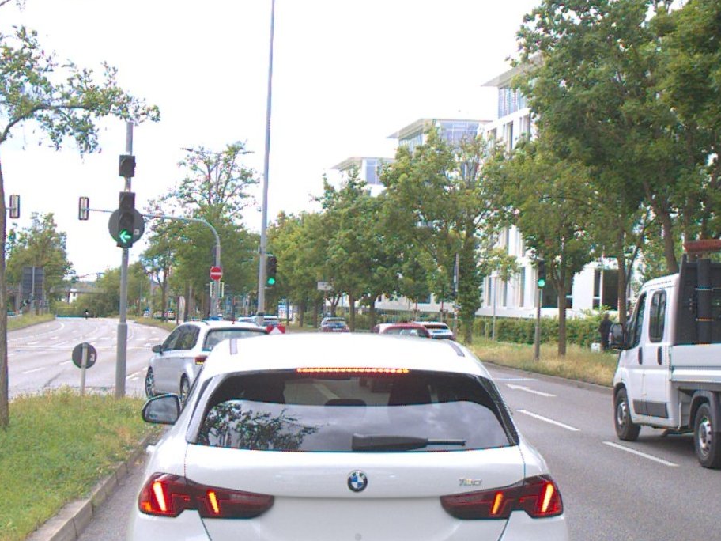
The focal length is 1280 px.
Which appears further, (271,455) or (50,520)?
(50,520)

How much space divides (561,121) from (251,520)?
26429 mm

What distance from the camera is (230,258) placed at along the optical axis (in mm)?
63826

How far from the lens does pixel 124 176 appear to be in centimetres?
2049

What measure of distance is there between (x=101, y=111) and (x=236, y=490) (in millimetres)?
10081

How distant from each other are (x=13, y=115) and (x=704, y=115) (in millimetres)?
9745

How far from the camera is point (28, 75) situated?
12383mm

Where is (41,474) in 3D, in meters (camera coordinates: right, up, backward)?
(-2.62, -1.60, -10.37)

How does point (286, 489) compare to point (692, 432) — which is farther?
point (692, 432)

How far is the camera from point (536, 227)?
38.7 meters

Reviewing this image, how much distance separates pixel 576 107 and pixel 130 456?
19.2m

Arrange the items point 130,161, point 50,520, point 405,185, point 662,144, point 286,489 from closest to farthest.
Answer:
point 286,489, point 50,520, point 130,161, point 662,144, point 405,185

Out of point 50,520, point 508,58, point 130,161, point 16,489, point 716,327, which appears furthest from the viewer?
point 508,58

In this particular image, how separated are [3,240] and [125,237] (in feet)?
22.2

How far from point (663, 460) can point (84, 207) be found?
145ft

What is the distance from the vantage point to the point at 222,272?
56.4 m

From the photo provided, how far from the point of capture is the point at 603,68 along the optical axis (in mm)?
29019

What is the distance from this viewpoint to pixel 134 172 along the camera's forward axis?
20505 millimetres

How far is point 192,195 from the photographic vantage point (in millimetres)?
78336

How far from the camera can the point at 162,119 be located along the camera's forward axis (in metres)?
14.2

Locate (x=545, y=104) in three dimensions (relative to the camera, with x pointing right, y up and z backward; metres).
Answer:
(4.37, 3.73, -30.62)

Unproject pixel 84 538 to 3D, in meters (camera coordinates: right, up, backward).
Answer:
(-1.99, -1.84, -9.09)

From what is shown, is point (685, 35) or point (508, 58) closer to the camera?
point (685, 35)
